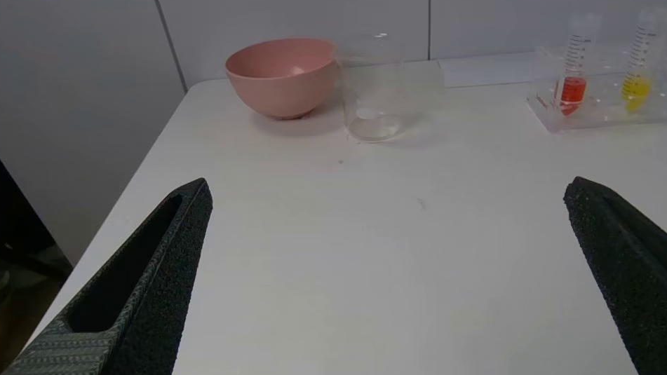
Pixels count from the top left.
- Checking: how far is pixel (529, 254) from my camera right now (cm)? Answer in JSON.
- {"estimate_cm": 36.8}
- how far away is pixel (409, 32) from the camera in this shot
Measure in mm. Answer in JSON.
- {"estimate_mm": 706}
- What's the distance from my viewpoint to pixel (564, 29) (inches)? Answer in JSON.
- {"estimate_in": 27.3}
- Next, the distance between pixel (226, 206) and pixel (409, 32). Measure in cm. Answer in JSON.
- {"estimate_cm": 42.1}
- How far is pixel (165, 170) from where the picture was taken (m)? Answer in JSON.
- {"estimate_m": 0.531}
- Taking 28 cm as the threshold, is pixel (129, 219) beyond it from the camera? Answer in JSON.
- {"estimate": true}
